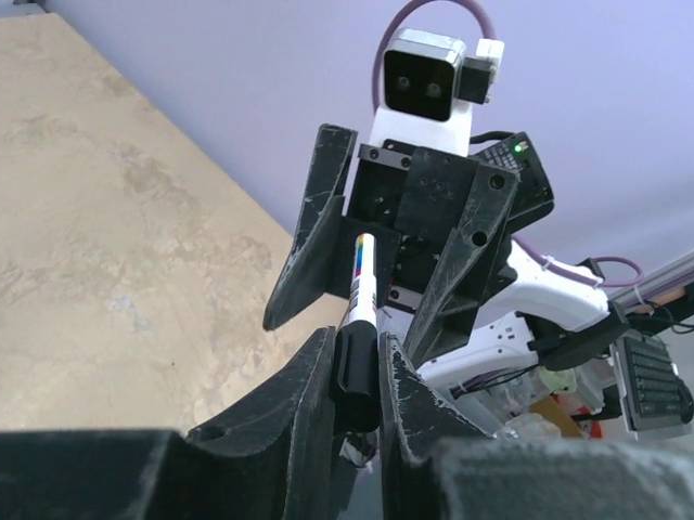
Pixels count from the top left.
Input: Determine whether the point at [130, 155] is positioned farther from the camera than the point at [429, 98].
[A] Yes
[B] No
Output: [A] Yes
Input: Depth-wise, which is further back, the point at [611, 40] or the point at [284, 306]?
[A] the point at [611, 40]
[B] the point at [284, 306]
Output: [A] the point at [611, 40]
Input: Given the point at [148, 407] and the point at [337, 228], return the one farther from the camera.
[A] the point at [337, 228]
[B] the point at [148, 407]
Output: [B] the point at [148, 407]
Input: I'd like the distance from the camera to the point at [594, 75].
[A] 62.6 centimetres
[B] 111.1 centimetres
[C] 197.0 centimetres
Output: [A] 62.6 centimetres
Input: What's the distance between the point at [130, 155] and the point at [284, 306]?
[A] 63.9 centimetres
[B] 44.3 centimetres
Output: [A] 63.9 centimetres
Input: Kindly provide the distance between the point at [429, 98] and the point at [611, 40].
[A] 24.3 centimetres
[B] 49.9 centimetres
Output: [B] 49.9 centimetres
